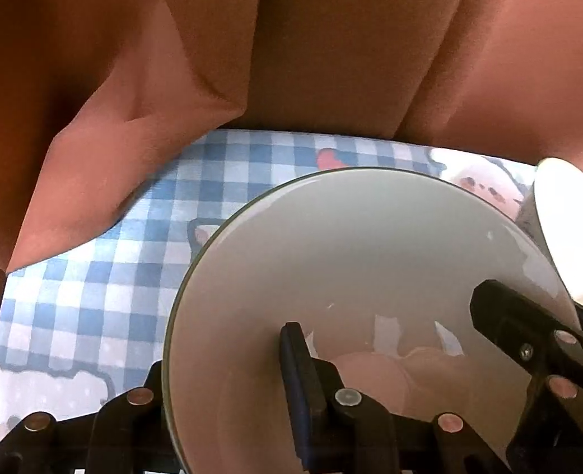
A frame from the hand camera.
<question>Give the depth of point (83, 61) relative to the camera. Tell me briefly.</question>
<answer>Estimated at 7.6 in.</answer>
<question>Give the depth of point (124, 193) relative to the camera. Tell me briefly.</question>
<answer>Estimated at 6.9 in.</answer>
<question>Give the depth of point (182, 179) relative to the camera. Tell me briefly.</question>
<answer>Estimated at 8.0 in.</answer>
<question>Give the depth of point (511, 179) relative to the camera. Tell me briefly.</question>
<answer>Estimated at 10.2 in.</answer>
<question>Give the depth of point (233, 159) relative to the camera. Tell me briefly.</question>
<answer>Estimated at 8.5 in.</answer>
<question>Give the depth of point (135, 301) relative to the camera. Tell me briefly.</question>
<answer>Estimated at 6.4 in.</answer>
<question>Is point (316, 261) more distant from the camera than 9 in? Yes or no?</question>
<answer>no</answer>
